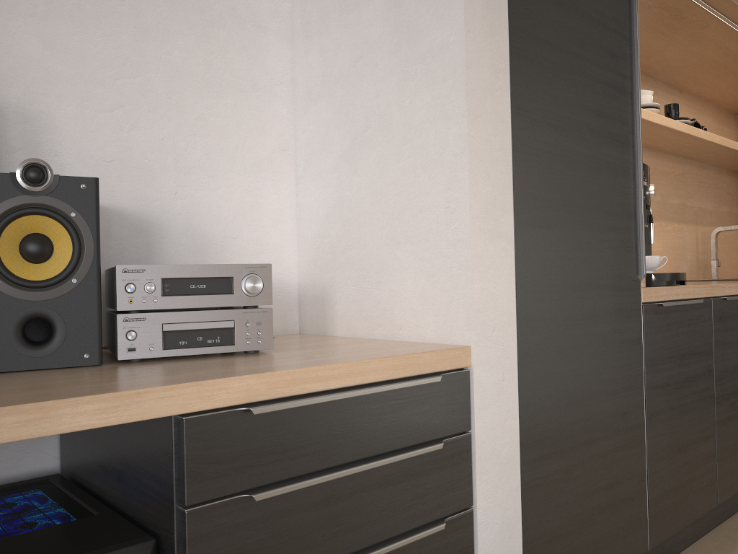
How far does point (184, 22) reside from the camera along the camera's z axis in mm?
1535

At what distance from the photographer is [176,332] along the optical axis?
1167 millimetres

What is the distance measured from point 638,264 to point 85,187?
1420 mm

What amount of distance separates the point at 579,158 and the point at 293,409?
3.28 feet

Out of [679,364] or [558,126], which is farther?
[679,364]

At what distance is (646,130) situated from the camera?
109 inches

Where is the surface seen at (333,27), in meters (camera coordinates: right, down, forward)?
(-0.09, -0.63, 1.61)

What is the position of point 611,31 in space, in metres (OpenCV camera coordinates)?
(0.65, -0.66, 1.71)

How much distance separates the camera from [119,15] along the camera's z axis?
4.70ft

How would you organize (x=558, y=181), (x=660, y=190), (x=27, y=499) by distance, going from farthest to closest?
(x=660, y=190) → (x=558, y=181) → (x=27, y=499)

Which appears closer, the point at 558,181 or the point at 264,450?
the point at 264,450

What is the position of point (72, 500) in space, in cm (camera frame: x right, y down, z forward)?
(-55, 41, 118)

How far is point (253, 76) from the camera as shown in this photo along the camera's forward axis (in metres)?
1.66

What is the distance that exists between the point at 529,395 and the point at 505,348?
0.14m

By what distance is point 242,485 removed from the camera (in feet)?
3.08

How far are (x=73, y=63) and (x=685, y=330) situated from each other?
184 cm

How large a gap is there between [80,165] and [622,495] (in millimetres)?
1559

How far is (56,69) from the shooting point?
134 centimetres

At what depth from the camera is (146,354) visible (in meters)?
1.14

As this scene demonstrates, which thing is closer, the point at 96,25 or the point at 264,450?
the point at 264,450

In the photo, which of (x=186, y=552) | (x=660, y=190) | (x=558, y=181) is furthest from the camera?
(x=660, y=190)

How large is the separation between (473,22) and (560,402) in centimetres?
87

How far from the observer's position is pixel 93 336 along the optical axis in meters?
1.10
